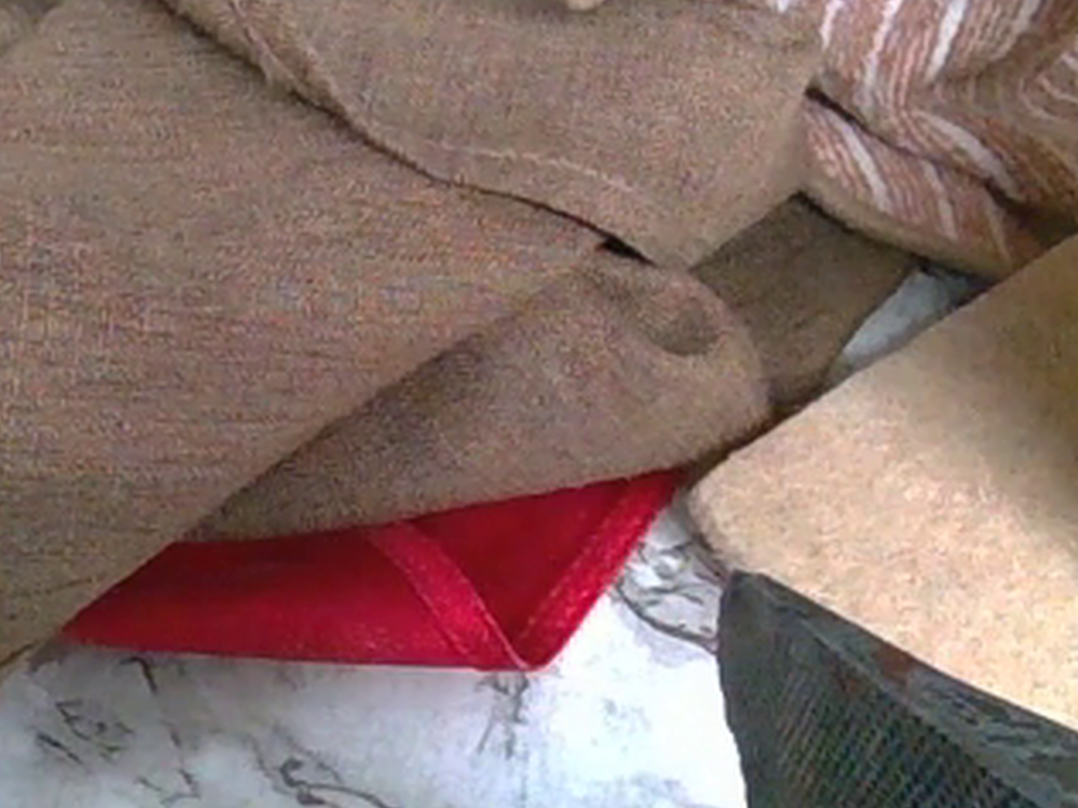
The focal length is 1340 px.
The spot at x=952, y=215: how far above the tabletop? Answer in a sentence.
It's 0.6 inches up.
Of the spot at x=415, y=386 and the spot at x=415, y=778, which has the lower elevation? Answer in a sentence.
It's the spot at x=415, y=778.
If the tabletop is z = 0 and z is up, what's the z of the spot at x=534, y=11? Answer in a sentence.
Its height is 2.5 inches.
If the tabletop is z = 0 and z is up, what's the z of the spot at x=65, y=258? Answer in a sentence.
It's 3.0 inches up.
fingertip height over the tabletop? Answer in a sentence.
The tips are 3.1 inches up.
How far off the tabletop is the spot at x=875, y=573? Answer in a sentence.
Its height is 0.6 inches.
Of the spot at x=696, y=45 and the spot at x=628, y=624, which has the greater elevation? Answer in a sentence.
It's the spot at x=696, y=45.
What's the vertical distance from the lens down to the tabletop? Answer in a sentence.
It's 8.4 inches up.
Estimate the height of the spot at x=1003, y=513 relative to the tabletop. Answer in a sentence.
Its height is 0.7 inches.
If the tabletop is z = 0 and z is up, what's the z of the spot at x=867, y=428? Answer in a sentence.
It's 0.8 inches up.
